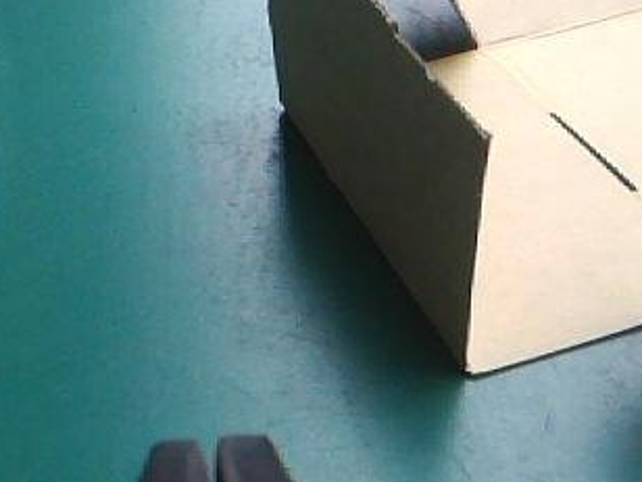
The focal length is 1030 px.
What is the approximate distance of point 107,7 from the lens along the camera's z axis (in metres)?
0.55

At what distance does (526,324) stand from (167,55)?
23.6 cm

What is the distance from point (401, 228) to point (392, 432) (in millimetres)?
77

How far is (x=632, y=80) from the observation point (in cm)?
48.5

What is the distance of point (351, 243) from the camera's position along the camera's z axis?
1.320 feet

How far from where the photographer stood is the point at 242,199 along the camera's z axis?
1.388 feet

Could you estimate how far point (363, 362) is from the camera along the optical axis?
1.167ft

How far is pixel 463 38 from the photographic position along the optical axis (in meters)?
0.52

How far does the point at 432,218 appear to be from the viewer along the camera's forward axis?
13.41 inches

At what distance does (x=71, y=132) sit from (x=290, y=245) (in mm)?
128

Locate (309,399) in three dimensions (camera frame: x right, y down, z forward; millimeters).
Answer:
(-4, 53, 343)

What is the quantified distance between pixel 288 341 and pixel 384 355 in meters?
0.03

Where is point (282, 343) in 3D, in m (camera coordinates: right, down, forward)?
(-0.014, 0.036, 0.362)

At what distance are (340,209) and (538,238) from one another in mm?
76

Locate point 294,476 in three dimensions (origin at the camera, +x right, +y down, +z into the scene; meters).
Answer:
(-0.008, 0.073, 0.320)

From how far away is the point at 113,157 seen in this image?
44.4cm

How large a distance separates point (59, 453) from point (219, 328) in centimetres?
7.4

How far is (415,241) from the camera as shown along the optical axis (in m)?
0.36
